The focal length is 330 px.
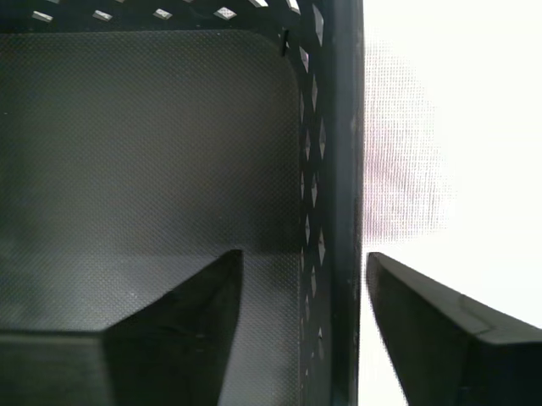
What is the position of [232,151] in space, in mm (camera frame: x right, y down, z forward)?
(-15, -18, 114)

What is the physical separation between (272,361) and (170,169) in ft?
0.259

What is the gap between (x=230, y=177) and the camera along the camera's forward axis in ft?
0.376

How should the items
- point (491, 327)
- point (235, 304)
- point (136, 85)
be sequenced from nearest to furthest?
1. point (491, 327)
2. point (235, 304)
3. point (136, 85)

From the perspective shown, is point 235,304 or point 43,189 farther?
point 43,189

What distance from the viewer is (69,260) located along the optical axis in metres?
0.118

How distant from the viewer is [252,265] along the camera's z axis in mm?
118

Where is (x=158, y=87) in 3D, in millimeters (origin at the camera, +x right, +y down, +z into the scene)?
(-40, -40, 111)

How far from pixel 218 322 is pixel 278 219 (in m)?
0.049

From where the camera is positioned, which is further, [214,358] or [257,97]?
[257,97]

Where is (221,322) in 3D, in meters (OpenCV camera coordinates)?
(-0.013, 0.028, 0.077)

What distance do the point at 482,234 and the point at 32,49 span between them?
16.8cm

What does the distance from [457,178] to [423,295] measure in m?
0.061

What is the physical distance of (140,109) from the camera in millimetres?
112

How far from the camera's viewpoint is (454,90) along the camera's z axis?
112mm

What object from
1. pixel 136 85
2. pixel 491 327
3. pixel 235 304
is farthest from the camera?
pixel 136 85

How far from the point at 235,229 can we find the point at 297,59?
0.059 metres

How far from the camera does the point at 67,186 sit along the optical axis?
0.115m

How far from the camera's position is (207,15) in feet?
0.327

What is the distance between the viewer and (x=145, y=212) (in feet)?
0.381

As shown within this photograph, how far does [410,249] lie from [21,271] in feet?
0.463

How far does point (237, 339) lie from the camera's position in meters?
0.121

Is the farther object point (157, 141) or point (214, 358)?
point (157, 141)
